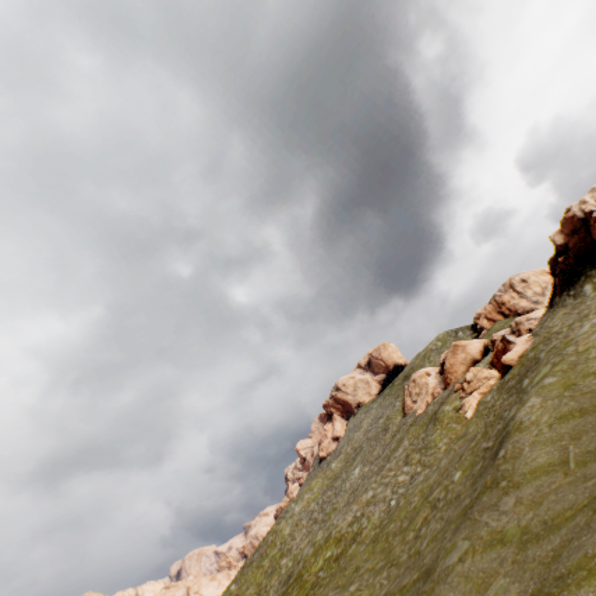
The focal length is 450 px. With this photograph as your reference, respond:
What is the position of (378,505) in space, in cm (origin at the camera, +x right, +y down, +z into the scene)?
(917, 2348, 4789)

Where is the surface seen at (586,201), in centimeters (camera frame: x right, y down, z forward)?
(2235, -727, 3362)

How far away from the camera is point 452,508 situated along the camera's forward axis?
21865mm

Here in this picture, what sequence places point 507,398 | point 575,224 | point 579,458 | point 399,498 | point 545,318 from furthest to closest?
1. point 399,498
2. point 545,318
3. point 575,224
4. point 507,398
5. point 579,458

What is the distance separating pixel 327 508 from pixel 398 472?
26.7m

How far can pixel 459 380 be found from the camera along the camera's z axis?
210ft

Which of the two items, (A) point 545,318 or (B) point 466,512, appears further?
(A) point 545,318

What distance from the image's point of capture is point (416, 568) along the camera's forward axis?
18964 mm

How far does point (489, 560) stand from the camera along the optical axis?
1189 centimetres

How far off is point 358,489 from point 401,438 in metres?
10.2

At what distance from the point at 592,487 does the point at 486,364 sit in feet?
182

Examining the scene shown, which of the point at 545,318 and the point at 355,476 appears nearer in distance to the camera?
the point at 545,318

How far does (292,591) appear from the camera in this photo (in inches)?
1820

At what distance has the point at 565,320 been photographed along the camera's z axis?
29512 mm

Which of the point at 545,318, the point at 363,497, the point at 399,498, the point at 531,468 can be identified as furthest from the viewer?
the point at 363,497

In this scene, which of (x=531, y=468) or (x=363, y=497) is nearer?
(x=531, y=468)

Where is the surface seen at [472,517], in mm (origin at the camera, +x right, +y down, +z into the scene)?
(6514, 8200, 15632)

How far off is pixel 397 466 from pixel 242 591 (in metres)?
37.0

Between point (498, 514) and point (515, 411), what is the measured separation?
1010 centimetres

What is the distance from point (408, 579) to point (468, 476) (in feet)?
25.9

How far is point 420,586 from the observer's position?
50.8 ft

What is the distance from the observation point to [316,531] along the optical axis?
68.7m

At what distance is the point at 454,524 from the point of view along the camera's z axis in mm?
18132
